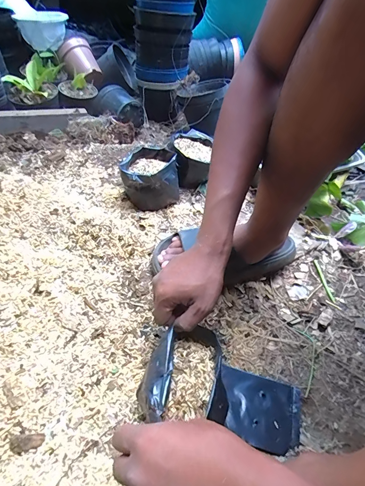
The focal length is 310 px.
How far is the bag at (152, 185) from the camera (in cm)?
64.9
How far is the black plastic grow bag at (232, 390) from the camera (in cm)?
41.0
